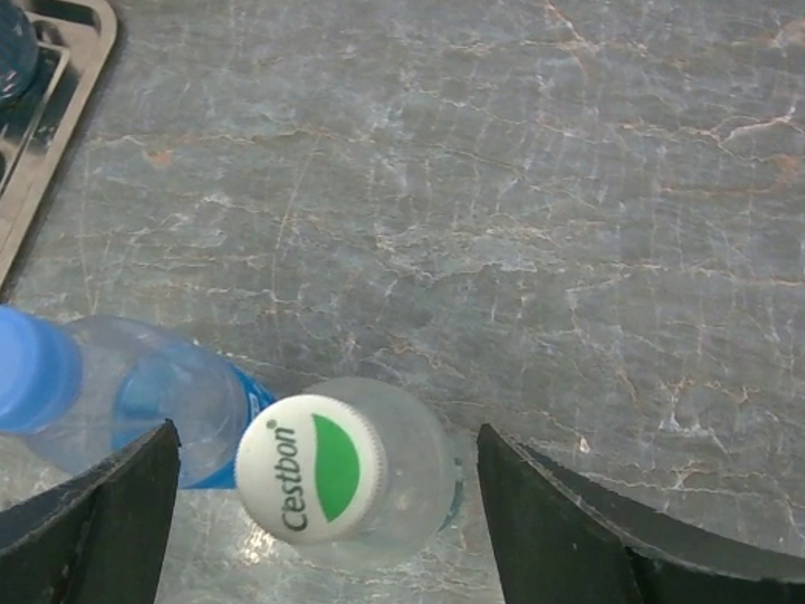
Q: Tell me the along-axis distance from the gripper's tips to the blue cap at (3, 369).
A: 1.6 cm.
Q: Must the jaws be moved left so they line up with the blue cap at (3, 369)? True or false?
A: True.
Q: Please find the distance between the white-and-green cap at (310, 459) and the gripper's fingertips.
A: 2.3 cm.
